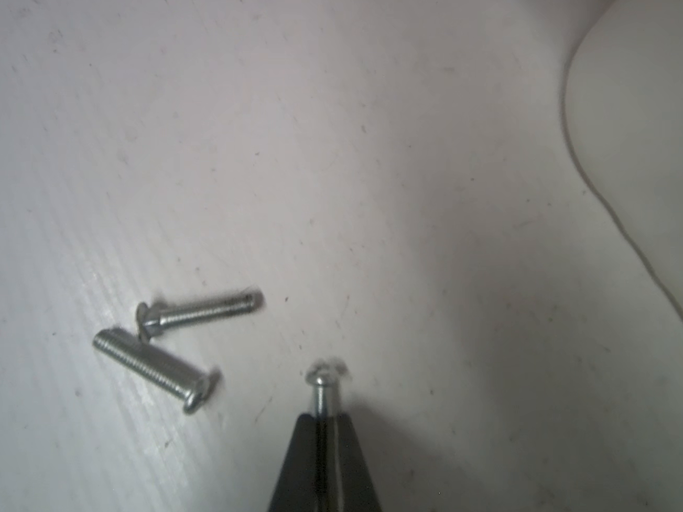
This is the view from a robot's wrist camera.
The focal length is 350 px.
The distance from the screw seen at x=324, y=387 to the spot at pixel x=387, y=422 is 2.0 centimeters.
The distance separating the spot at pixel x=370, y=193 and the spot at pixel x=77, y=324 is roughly 9.2 centimeters.
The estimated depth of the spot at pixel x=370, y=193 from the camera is 11.1 centimeters.
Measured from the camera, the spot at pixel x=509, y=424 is 10.8 centimeters away.
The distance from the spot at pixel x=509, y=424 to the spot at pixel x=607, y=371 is 3.4 centimeters.
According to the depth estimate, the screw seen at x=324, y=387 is 10.1 centimeters from the camera.
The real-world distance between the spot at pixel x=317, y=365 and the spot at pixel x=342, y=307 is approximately 1.7 centimeters.
